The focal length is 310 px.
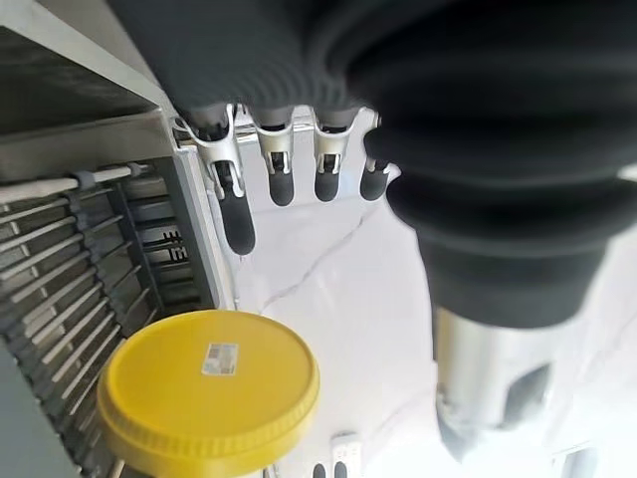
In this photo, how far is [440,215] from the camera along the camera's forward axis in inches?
2.58

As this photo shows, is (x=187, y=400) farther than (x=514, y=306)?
Yes

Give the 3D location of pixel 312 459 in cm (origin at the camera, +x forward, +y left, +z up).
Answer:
(81.4, 3.5, -52.5)

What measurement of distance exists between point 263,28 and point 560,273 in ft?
0.239

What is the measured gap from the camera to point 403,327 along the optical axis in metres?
0.726

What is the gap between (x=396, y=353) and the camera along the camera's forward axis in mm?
747

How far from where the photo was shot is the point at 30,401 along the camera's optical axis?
101 mm

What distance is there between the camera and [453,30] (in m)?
0.047

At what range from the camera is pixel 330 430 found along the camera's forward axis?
2.602 feet

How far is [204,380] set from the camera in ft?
0.835

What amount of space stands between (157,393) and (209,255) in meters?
0.244

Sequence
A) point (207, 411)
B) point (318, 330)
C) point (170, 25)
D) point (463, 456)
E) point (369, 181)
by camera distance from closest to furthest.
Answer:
point (170, 25) < point (463, 456) < point (369, 181) < point (207, 411) < point (318, 330)

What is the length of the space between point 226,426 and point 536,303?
0.223 meters

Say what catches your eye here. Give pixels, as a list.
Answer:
- yellow plate (209, 391)

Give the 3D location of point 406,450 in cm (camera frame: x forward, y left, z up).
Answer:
(86.3, -22.2, -53.2)

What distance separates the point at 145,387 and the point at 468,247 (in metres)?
0.264

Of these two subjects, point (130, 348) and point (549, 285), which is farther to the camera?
point (130, 348)

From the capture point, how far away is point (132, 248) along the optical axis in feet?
1.231
